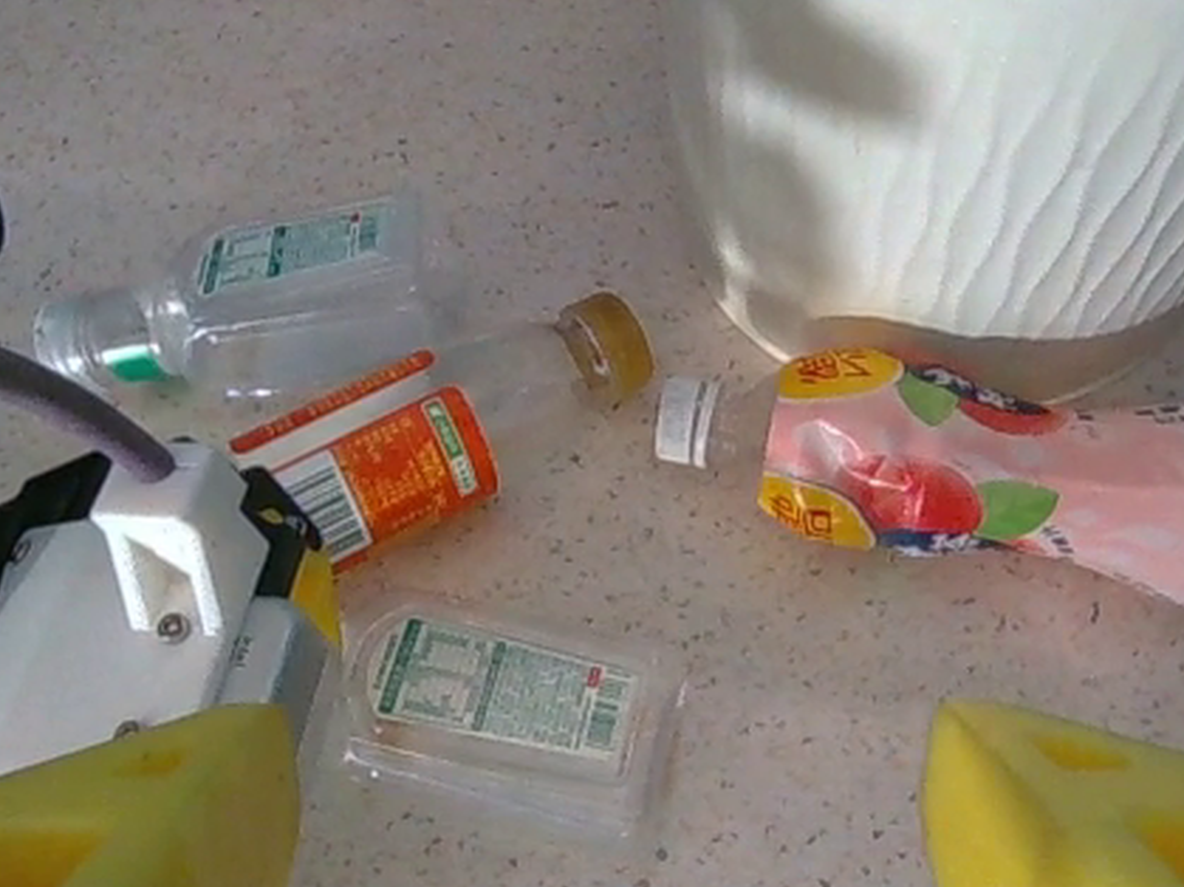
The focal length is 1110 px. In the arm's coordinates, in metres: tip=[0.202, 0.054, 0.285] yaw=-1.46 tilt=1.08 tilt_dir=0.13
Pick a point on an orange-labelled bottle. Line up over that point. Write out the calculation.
Orange-labelled bottle: pixel (394, 464)
Going straight down, the gripper lands: below the image
Error right in the image ≈ -0.080 m
Error up in the image ≈ 0.156 m
Image right, in the arm's axes = (cos(yaw), sin(yaw)) = (cos(-1.46), sin(-1.46)) = (0.111, -0.994)
Image up, in the arm's axes = (-sin(yaw), cos(yaw)) = (0.994, 0.111)
Move = error right · image right + error up · image up = -0.080 · (0.111, -0.994) + 0.156 · (0.994, 0.111) = (0.146, 0.097) m
Target = tip + move = (0.202, 0.054) + (0.146, 0.097) = (0.348, 0.151) m
Distance to move = √(0.146² + 0.097²) = 0.175 m
Lined up before moving (within 0.02 m)? 0.175 ≥ 0.02, so no
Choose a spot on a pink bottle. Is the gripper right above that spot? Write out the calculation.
Pink bottle: pixel (1041, 490)
Going straight down, the gripper lands: below the image
Error right in the image ≈ 0.126 m
Error up in the image ≈ 0.137 m
Image right, in the arm's axes = (cos(yaw), sin(yaw)) = (cos(-1.46), sin(-1.46)) = (0.111, -0.994)
Image up, in the arm's axes = (-sin(yaw), cos(yaw)) = (0.994, 0.111)
Move = error right · image right + error up · image up = 0.126 · (0.111, -0.994) + 0.137 · (0.994, 0.111) = (0.150, -0.110) m
Target = tip + move = (0.202, 0.054) + (0.150, -0.110) = (0.352, -0.056) m
Distance to move = √(0.150² + (-0.110)²) = 0.186 m
Lined up (within 0.02 m)? 0.186 ≥ 0.02, so no
